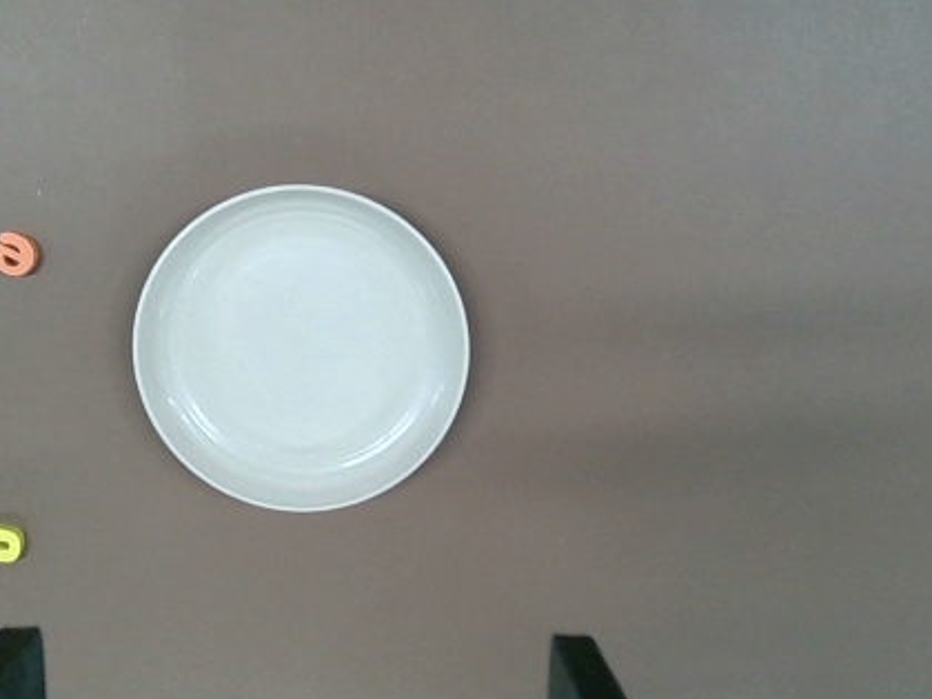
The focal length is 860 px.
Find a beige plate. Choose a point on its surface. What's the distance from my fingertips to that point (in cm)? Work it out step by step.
Where the fingertips would meet: at (304, 653), depth ≈ 16.4 cm
Beige plate: at (300, 349), depth ≈ 52.8 cm
Ahead = object depth − fingertip depth = 52.8 − 16.4 = 36.4 cm
Right of the fingertips ≈ -2.6 cm
Down from the fingertips ≈ -5.4 cm
Total distance = √(ahead² + right² + down²) = √(36.4² + (-2.6)² + (-5.4)²) = 36.9 cm
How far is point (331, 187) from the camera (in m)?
0.51
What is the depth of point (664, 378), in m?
0.53
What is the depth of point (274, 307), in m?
0.52
